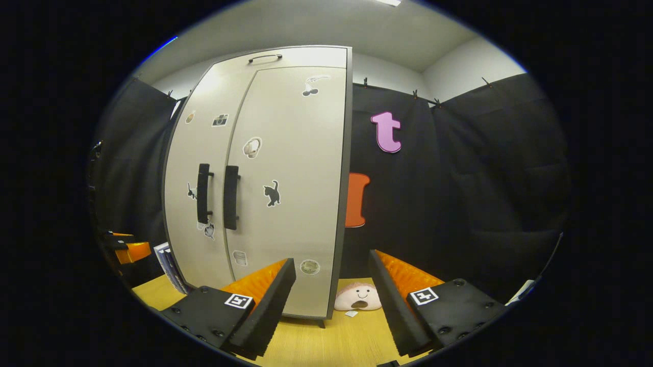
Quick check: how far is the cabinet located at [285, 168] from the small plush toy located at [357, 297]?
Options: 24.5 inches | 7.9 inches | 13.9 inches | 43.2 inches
24.5 inches

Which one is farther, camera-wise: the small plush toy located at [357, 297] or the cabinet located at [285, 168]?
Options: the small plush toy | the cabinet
the small plush toy

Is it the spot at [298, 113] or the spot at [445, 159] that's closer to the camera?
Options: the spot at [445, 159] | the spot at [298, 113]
the spot at [298, 113]

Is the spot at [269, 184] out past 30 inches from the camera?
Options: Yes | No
No

